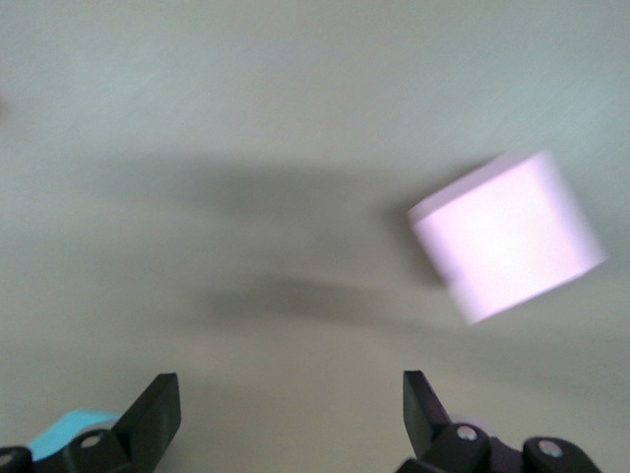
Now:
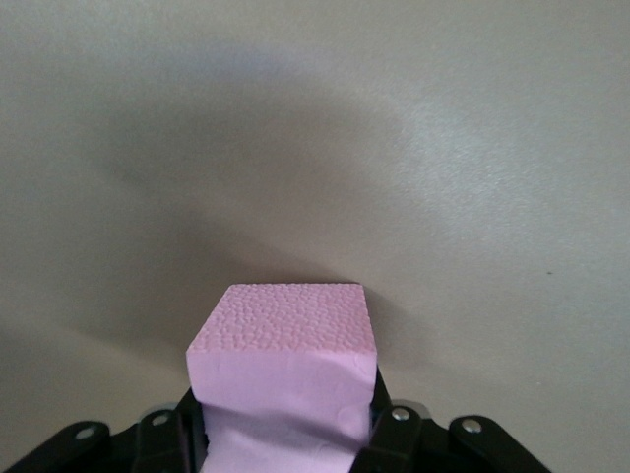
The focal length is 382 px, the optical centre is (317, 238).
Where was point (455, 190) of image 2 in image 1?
[600, 47]
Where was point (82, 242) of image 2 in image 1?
[331, 191]
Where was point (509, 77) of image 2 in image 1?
out of view
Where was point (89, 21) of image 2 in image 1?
[307, 41]
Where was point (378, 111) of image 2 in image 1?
[520, 16]
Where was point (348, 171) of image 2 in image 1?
[510, 67]
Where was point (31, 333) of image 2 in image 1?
[309, 271]
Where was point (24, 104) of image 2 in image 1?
[277, 111]
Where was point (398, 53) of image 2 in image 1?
out of view
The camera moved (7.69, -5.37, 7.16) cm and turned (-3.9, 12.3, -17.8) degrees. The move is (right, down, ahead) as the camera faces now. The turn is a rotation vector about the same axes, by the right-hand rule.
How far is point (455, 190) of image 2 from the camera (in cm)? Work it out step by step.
Match in image 1: (600, 47)
Lens distortion: small
Corrected for the turn = (600, 47) rotated by (3.9, -12.3, 17.8) degrees = (537, 117)
Parallax in x = 537 − 455 = 82 px
Pixels from centre = 537 − 317 = 220 px
Depth = (focal length × move right − pixels from centre × move ahead) ÷ parallax = (382 × 7.69 − 220 × 7.16) ÷ 82 = (2937.58 − 1575.2) ÷ 82 = 1362.38 ÷ 82 = 16.6 cm
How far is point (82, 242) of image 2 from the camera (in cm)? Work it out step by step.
Match in image 1: (331, 191)
Lens distortion: small
Corrected for the turn = (331, 191) rotated by (3.9, -12.3, 17.8) degrees = (268, 158)
Parallax in x = 268 − 82 = 186 px
Pixels from centre = 268 − 317 = -49 px
Depth = (focal length × move right − pixels from centre × move ahead) ÷ parallax = (382 × 7.69 − (-49) × 7.16) ÷ 186 = (2937.58 − (-350.84)) ÷ 186 = 3288.42 ÷ 186 = 17.7 cm
